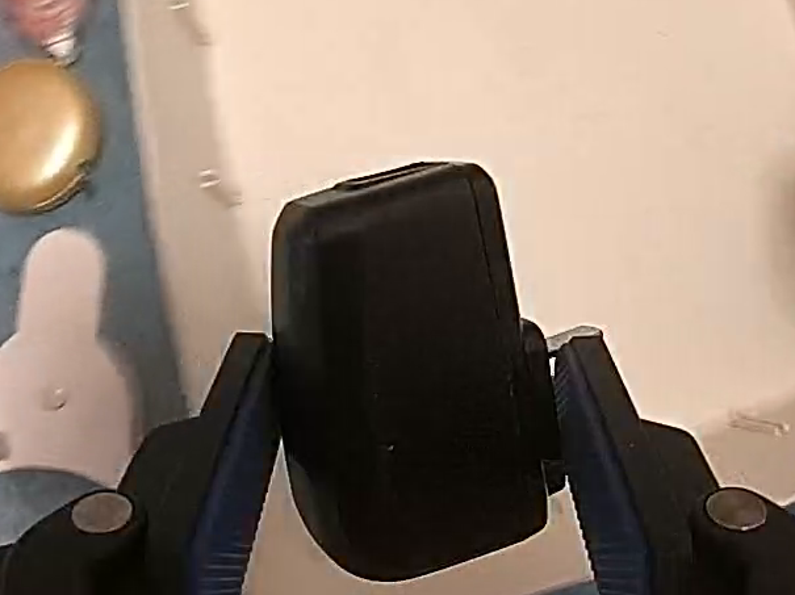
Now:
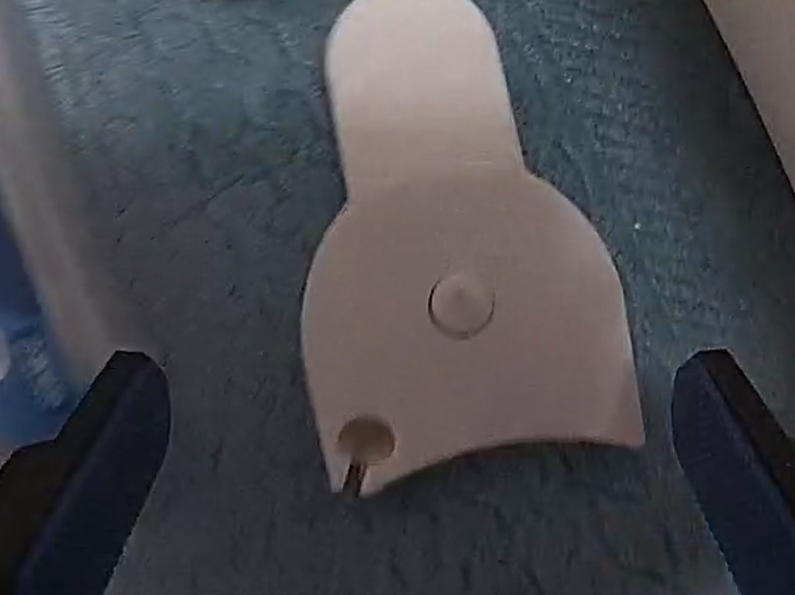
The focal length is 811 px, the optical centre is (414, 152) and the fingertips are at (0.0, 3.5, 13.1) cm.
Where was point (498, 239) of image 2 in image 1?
[74, 370]
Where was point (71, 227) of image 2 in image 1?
out of view
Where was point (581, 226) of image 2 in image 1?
[113, 374]
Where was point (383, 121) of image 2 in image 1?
[40, 300]
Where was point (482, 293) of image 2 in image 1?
[62, 393]
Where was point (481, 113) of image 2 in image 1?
[83, 309]
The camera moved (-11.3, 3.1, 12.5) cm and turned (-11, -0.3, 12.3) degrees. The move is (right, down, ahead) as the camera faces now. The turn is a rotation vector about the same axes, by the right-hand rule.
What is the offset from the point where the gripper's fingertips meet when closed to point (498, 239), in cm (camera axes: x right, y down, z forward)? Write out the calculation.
Same point in image 1: (74, 370)
Lens distortion: too large to triangulate
Estimated depth ≈ 13.9 cm
Right of the camera = (x - centre x) × depth / focal length = (498 - 414) × 13.9 / 811 = 1.4 cm
Down from the camera = (y - centre y) × depth / focal length = (239 - 152) × 13.9 / 811 = 1.5 cm
From the fingertips = (right, down, depth) - fingertips = (1.4, 1.5, 13.9) - (0.0, 3.5, 13.1) = (1.4, -2.0, 0.8) cm
Between the fingers? maybe
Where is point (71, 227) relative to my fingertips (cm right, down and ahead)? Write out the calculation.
Same point in image 1: out of view, so can't triangulate
Estimated depth ≈ 14.0 cm
Right of the camera ≈ -6.4 cm
Down from the camera ≈ 1.4 cm
From the fingertips = (right, down, depth) - fingertips = (-6.4, 1.4, 14.0) - (0.0, 3.5, 13.1) = (-6.4, -2.1, 0.9) cm
Between the fingers? no
